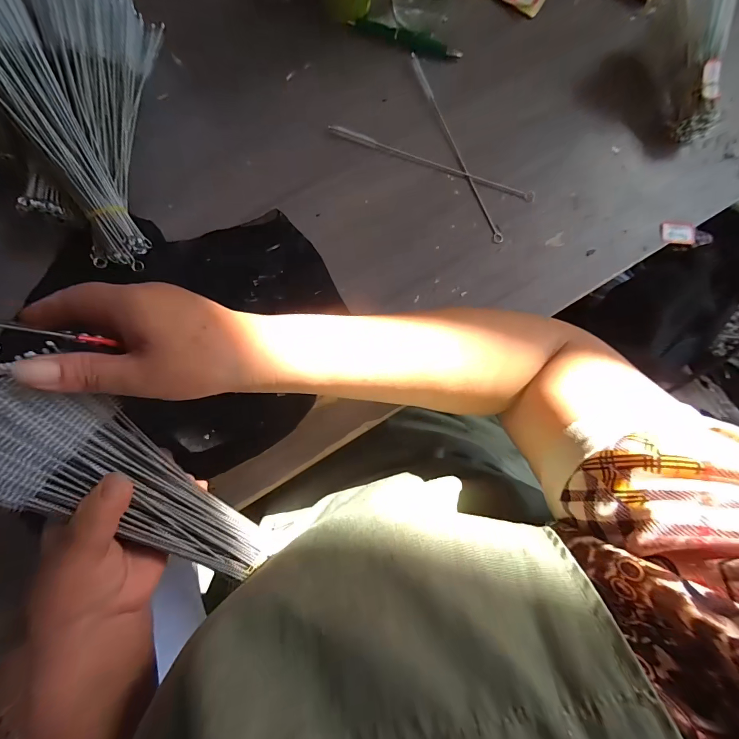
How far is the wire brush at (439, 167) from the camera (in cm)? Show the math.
Edges: (328, 128), (533, 200)
True span across the line of sight: about 23.7 cm
Span in pixels = sqrt((533 - 328)^2 + (200 - 128)^2) = 217 px
Focal length: about 350 px
Distance = focal length * true span / span in pixels = 350 * 23.7 / 217 = 38.2 cm
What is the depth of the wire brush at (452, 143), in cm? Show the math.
Edges: (411, 56), (500, 243)
True span across the line of sight: about 22.7 cm
Span in pixels = sqrt((500 - 411)^2 + (243 - 56)^2) = 207 px
Distance = focal length * true span / span in pixels = 350 * 22.7 / 207 = 38.4 cm
